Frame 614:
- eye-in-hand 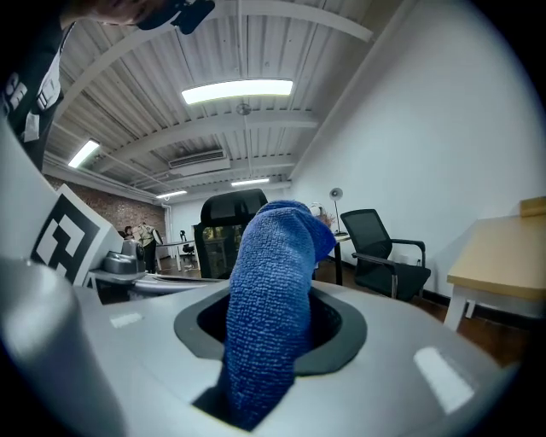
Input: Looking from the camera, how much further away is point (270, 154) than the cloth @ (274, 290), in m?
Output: 3.58
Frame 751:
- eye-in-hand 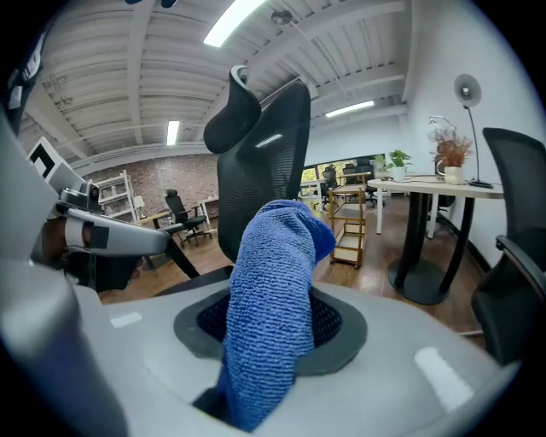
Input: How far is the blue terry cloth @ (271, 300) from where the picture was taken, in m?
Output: 0.05
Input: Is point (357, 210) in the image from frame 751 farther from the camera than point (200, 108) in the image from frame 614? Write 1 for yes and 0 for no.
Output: 0
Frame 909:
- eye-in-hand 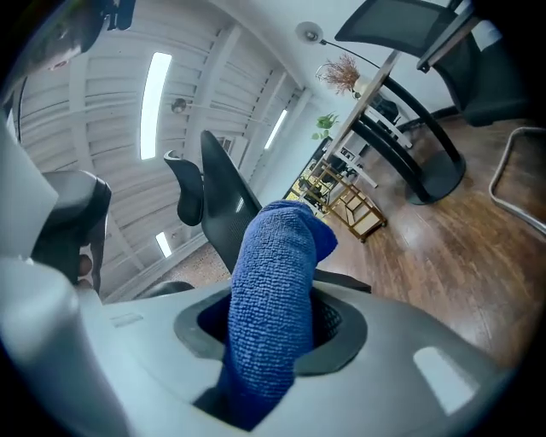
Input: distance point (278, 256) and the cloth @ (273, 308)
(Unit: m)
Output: 0.03
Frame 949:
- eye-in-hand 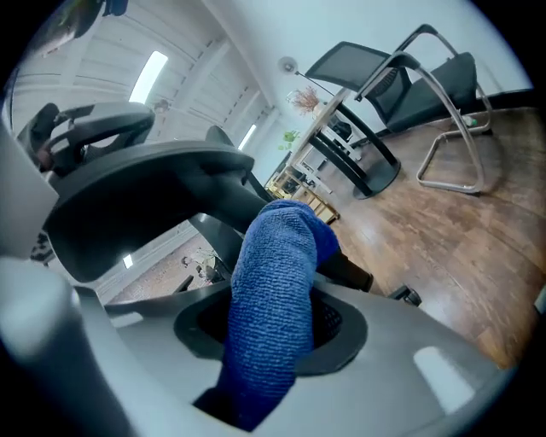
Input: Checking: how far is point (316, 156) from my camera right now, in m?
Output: 4.28
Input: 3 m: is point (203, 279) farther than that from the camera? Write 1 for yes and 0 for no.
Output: 1
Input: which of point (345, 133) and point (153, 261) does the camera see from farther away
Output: point (153, 261)
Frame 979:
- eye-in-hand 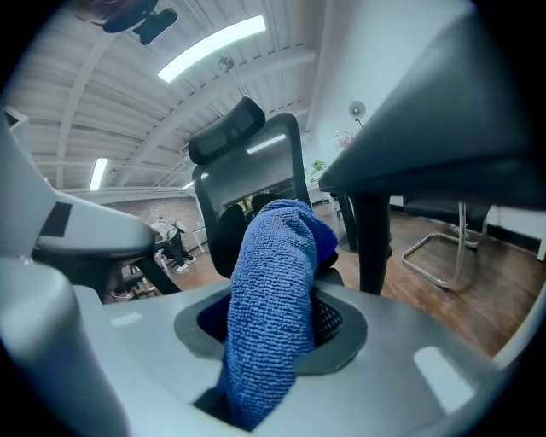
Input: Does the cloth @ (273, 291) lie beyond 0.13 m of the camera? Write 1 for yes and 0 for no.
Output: 0
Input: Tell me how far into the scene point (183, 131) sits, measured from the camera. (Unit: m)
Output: 2.38
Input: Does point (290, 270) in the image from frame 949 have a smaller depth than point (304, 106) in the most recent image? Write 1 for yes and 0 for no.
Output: 1
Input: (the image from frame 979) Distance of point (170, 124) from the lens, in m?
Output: 1.69
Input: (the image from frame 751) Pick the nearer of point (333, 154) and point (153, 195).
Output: point (153, 195)
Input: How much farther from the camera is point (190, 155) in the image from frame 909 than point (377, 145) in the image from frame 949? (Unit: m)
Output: 1.21
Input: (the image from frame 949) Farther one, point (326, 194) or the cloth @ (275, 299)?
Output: point (326, 194)
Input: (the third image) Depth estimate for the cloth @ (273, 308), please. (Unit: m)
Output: 0.05
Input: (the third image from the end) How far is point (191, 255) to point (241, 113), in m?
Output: 4.58
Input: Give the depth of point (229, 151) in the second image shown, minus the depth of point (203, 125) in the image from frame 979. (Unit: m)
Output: -2.12
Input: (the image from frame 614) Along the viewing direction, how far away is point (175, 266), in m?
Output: 3.30
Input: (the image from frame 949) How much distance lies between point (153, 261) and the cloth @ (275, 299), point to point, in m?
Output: 4.83
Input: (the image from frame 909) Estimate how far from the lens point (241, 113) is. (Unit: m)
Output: 2.59
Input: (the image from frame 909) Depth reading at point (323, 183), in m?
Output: 4.08
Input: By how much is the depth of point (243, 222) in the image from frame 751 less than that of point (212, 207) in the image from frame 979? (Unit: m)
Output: 0.14
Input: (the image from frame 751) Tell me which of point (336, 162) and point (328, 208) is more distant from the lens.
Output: point (336, 162)
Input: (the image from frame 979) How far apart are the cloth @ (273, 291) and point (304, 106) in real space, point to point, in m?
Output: 4.14
